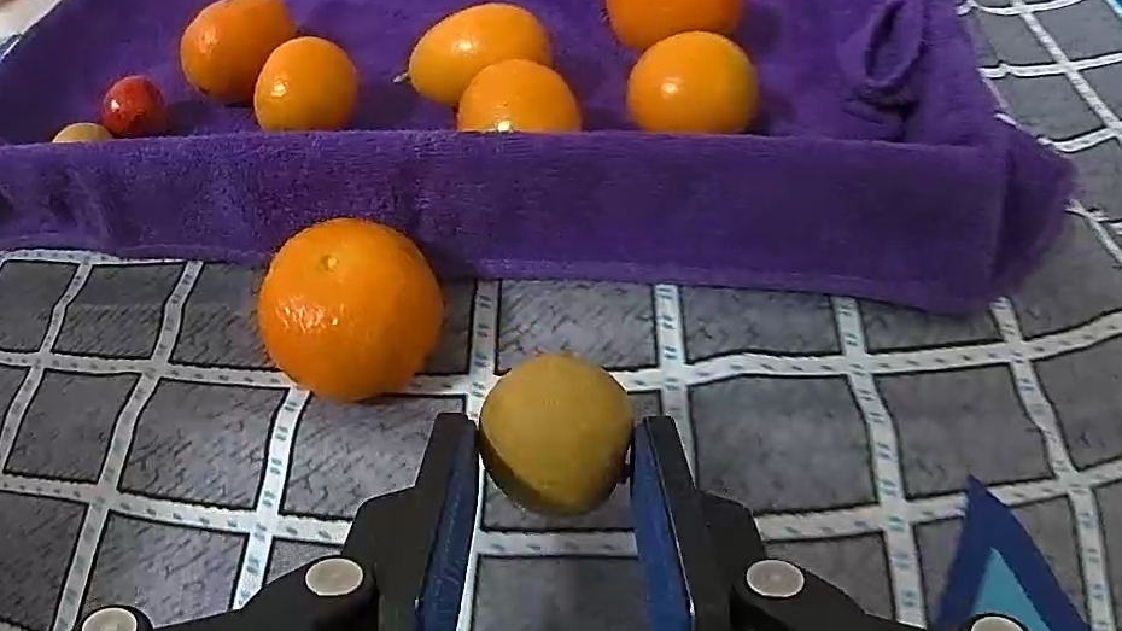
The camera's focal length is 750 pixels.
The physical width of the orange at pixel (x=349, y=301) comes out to 38 millimeters.
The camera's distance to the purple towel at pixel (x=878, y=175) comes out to 149 millimeters.
